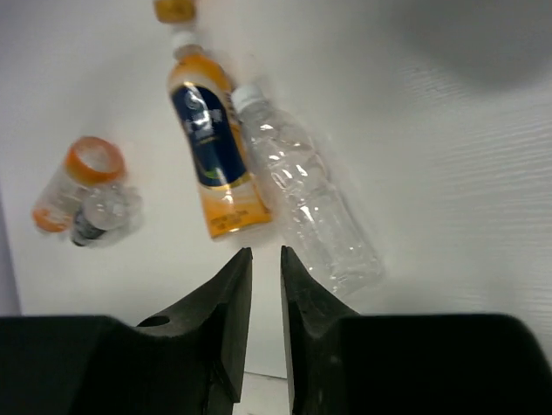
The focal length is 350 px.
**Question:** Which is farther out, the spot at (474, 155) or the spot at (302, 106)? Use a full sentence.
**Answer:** From the camera's viewpoint, the farther of the spot at (474, 155) and the spot at (302, 106) is the spot at (302, 106).

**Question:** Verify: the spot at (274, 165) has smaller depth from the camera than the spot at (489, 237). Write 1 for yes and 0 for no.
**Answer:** 0

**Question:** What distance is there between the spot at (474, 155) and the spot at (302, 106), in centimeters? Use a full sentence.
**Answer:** A string stretched from the spot at (474, 155) to the spot at (302, 106) would measure 15.7 cm.

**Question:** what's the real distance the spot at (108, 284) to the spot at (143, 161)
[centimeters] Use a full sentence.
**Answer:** The 3D distance between the spot at (108, 284) and the spot at (143, 161) comes to 21.5 cm.

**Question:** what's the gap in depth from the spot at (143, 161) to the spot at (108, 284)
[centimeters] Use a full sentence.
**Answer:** Measured from the camera, the spot at (108, 284) sits behind the spot at (143, 161) by 7.6 cm.

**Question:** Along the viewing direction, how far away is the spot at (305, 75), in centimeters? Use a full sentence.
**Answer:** Measured from the camera, the spot at (305, 75) is 32.7 cm away.

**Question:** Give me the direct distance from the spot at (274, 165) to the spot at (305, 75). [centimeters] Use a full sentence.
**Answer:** The spot at (305, 75) lies at a distance from the spot at (274, 165) of about 9.0 cm.

